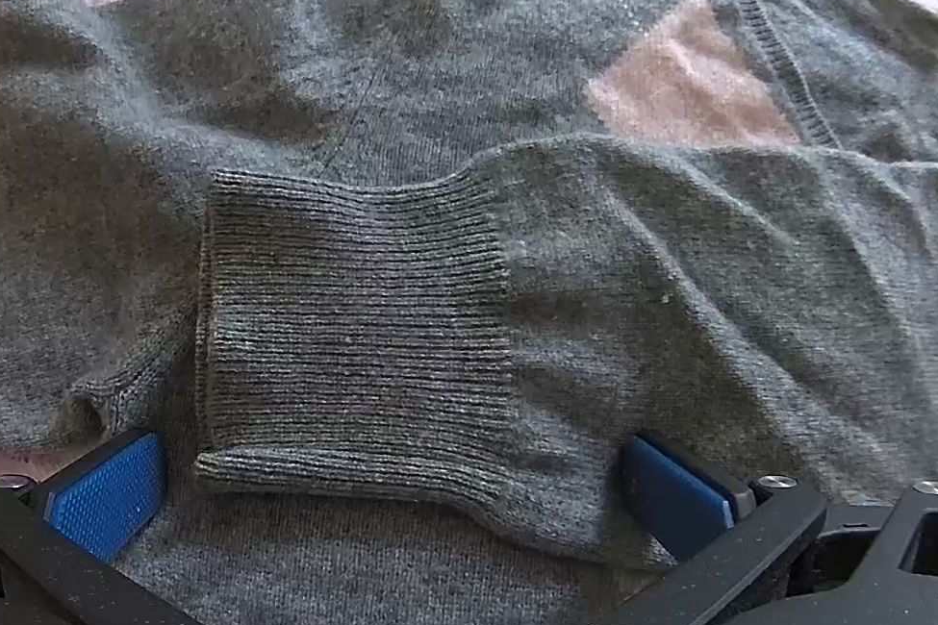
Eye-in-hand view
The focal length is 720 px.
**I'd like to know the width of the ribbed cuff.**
about 6.3 centimetres

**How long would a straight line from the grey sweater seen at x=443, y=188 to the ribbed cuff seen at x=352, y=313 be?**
about 3.6 centimetres

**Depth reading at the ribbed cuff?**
about 14.7 centimetres

